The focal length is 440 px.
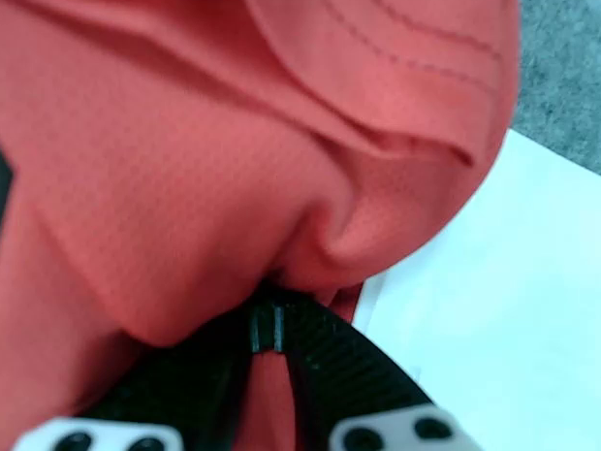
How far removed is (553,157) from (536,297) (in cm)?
4.1

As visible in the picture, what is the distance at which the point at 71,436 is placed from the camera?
0.07 meters

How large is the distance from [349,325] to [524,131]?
0.244 ft

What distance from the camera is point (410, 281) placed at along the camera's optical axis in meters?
0.13

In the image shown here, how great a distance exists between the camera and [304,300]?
11.7cm

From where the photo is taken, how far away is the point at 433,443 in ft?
0.24

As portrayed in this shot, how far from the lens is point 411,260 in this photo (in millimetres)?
128

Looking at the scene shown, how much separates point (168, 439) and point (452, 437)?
4.7 centimetres

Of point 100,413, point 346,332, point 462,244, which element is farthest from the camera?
point 462,244

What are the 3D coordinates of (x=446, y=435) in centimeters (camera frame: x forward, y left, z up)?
(7.6, -2.5, -3.5)

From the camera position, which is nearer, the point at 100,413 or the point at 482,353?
the point at 100,413

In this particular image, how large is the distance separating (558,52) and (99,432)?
14.2 centimetres

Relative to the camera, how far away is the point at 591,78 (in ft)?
0.41

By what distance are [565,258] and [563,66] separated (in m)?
0.05

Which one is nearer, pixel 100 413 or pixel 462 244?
pixel 100 413

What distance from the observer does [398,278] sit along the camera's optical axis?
0.424 ft

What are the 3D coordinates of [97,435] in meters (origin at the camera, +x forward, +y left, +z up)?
(0.072, 0.033, -0.034)

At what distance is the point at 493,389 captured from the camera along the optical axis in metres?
0.14

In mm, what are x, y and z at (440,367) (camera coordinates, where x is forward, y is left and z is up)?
(134, -42, -42)

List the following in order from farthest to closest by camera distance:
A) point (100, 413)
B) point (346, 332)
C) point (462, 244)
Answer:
point (462, 244) → point (346, 332) → point (100, 413)

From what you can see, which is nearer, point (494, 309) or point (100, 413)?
point (100, 413)

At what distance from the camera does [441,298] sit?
0.13 metres

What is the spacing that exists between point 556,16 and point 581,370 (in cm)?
10.3
